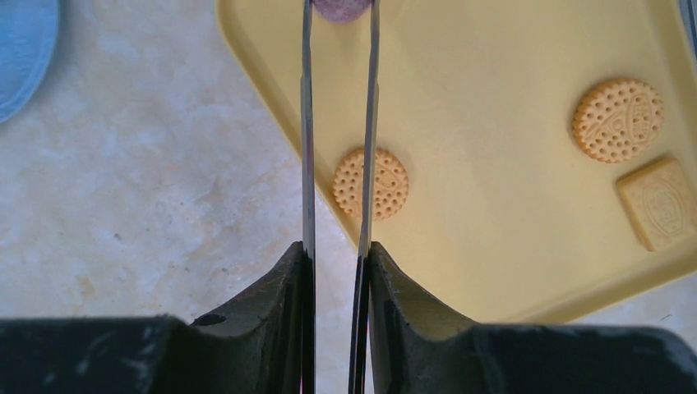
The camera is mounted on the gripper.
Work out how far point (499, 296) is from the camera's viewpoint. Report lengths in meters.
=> 0.258 meters.
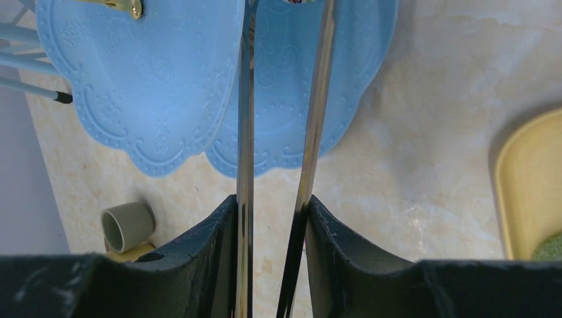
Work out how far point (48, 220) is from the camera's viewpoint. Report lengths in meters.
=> 0.738 meters.
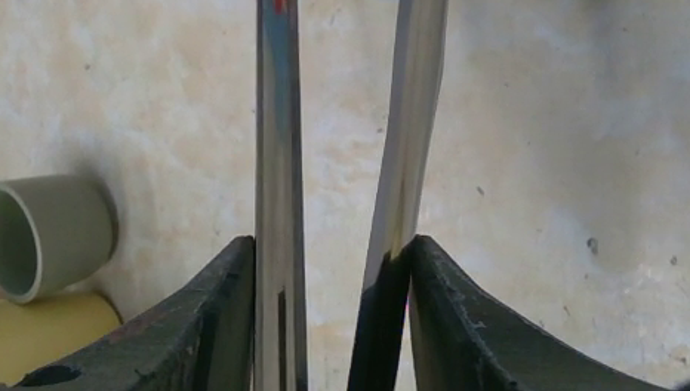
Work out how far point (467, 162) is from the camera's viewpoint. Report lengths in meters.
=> 0.241 meters.
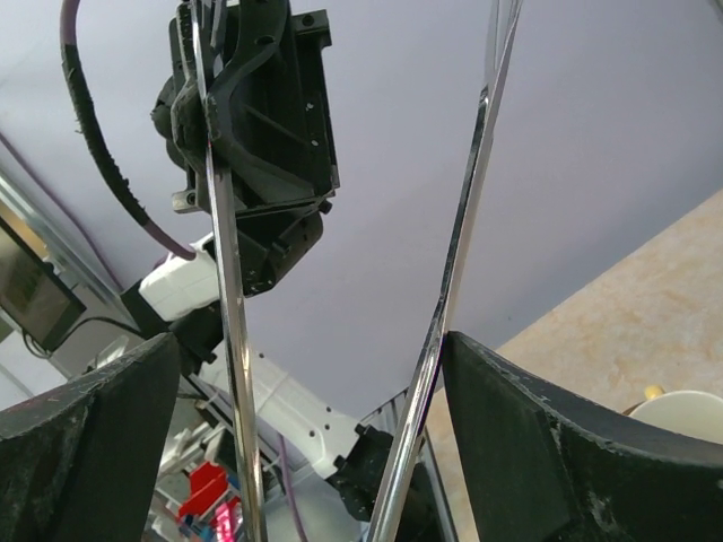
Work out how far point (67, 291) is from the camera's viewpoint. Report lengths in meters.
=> 0.694 meters.
